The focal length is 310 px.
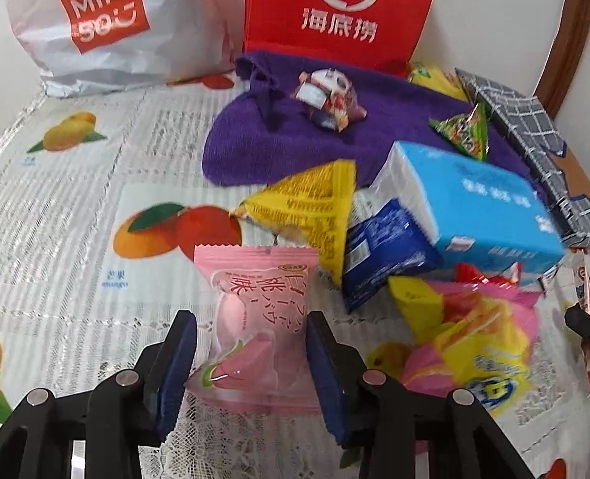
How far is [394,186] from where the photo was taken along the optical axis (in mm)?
201

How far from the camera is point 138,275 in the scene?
0.524ft

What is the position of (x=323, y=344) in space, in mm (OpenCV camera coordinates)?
(9, 32, 91)

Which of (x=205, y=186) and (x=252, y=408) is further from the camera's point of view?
(x=205, y=186)

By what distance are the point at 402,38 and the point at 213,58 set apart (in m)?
0.245

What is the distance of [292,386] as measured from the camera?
0.315 feet

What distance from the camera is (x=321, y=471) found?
11.3cm

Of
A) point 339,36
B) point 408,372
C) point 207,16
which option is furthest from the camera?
point 339,36

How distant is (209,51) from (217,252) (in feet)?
0.999

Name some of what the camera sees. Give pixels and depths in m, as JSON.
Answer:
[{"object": "white Miniso bag", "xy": [99, 2], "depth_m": 0.197}, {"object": "fruit-print tablecloth", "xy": [54, 254], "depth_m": 0.153}, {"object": "pink peach snack packet", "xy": [255, 324], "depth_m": 0.101}, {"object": "purple towel", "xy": [280, 138], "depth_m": 0.205}]

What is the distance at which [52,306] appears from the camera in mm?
133

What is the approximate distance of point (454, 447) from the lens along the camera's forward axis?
0.173 ft

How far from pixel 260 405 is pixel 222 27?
0.394 meters

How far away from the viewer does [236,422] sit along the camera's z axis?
12.2 cm

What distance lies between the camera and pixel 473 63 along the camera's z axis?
470 mm

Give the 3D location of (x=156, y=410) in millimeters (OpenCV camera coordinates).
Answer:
(-32, 42, 61)

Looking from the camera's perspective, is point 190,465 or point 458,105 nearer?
point 190,465

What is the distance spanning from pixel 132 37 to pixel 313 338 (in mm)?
331
